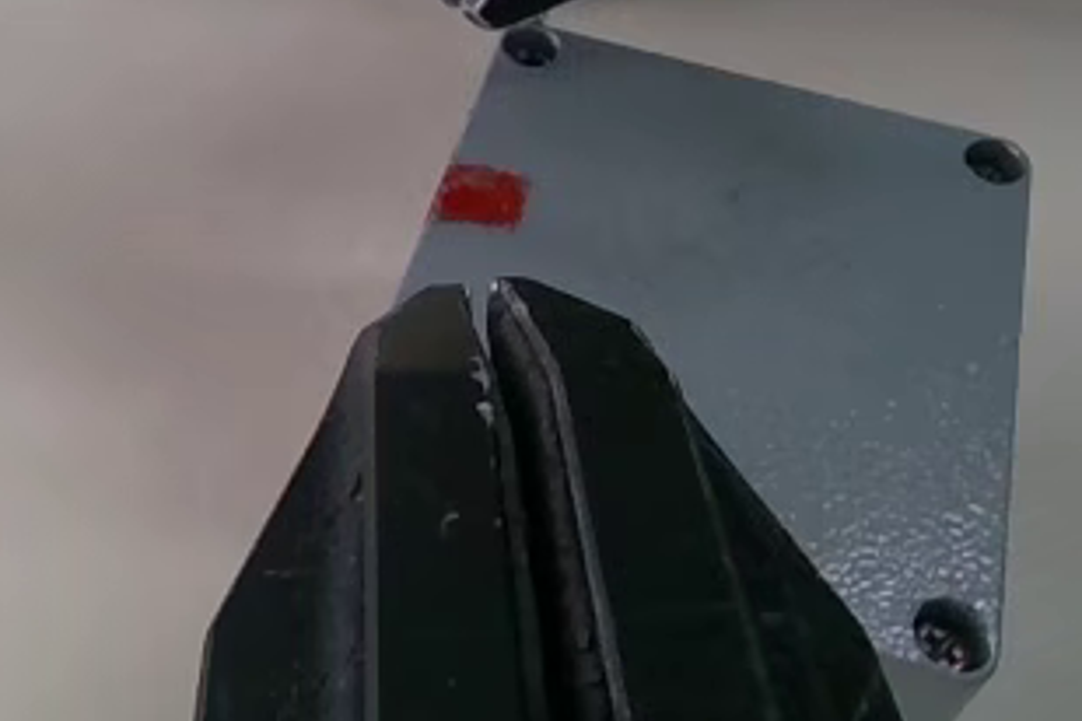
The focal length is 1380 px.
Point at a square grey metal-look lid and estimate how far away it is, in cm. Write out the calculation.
Position in the image: (817, 253)
Edge pixels: (506, 47), (1009, 481)
Size in the image = √((1009 - 506)² + (481 - 47)²) = 664 px
Actual size ≈ 8.0 cm
Distance = focal length × actual size / size in the image = 1380 × 8.0 / 664 = 16.6 cm
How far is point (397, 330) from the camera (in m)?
0.08
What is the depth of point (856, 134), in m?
0.17
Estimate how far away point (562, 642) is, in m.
0.06
